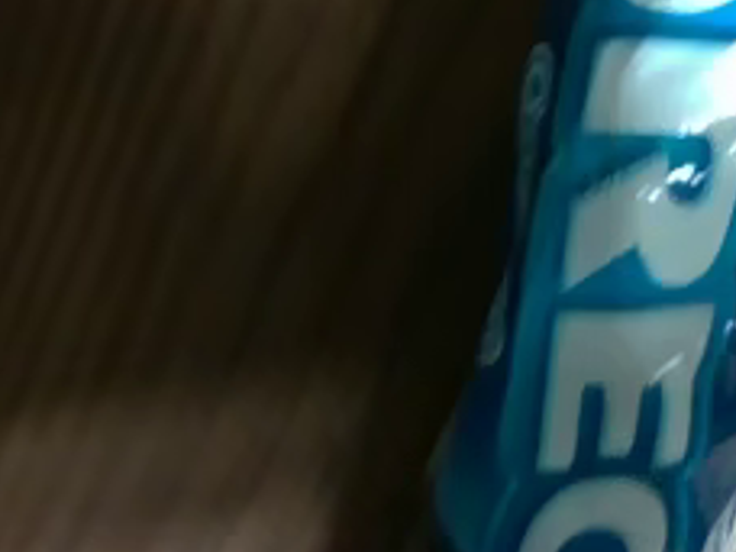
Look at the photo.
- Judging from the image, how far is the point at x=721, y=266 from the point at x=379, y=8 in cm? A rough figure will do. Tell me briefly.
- Roughly 6 cm in a straight line.
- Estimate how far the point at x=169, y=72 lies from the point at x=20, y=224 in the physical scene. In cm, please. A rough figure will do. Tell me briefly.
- Straight line: 3 cm.
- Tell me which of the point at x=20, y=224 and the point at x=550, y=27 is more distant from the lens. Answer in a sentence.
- I think the point at x=20, y=224.
